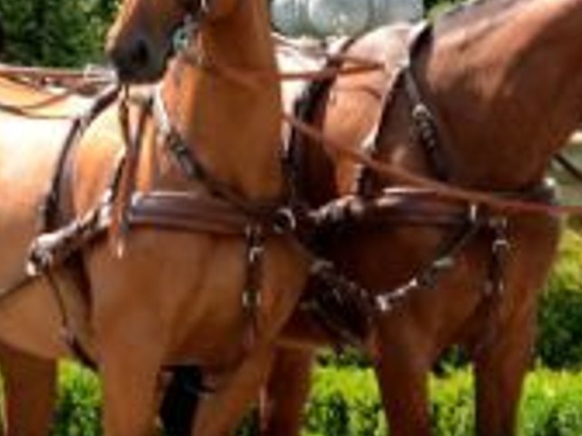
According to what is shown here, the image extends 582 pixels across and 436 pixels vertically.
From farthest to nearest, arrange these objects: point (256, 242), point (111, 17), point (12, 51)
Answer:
1. point (111, 17)
2. point (12, 51)
3. point (256, 242)

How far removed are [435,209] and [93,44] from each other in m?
8.76

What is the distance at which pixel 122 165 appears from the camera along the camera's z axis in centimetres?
1244

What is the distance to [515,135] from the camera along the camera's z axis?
12.7 meters

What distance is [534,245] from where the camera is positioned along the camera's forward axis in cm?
1276

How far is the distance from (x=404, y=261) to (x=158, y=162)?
0.79 meters

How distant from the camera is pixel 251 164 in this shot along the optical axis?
39.9ft

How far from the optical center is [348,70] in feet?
42.8

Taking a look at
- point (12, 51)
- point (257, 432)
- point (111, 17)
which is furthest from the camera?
point (111, 17)

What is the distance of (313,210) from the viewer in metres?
13.1

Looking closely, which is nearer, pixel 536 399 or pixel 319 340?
pixel 319 340

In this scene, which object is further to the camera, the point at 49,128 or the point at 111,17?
the point at 111,17

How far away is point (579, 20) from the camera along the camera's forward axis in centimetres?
1264

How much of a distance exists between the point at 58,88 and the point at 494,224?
2064 mm

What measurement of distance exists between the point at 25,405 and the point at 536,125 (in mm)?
3157

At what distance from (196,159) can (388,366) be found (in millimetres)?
834

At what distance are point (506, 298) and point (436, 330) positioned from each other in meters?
0.19

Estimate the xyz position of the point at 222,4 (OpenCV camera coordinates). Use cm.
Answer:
(-15, -47, 1180)

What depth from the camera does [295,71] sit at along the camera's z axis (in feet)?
43.0

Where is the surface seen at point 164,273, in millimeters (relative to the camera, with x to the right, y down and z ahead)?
(-287, 126, 12002)

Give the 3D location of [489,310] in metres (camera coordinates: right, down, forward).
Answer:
(0.47, 0.22, 12.55)

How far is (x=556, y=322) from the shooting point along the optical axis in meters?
19.2

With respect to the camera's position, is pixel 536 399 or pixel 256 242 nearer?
pixel 256 242
